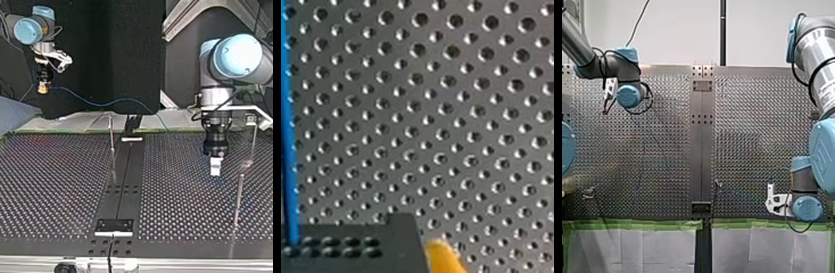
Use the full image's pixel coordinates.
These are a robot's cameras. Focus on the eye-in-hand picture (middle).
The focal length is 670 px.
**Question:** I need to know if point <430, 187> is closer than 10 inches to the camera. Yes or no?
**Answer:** no

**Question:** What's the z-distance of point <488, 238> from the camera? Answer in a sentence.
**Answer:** Measured from the camera, point <488, 238> is 19.8 inches away.

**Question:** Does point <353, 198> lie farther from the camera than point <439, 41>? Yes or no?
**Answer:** yes

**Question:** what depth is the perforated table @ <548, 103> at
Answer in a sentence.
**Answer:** From where the picture was taken, the perforated table @ <548, 103> is about 17.1 inches away.

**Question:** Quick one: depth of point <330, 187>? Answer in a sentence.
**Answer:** The z-distance from the camera to point <330, 187> is 19.2 inches.

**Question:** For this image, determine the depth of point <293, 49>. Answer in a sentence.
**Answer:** Judging by eye, point <293, 49> is 16.7 inches from the camera.

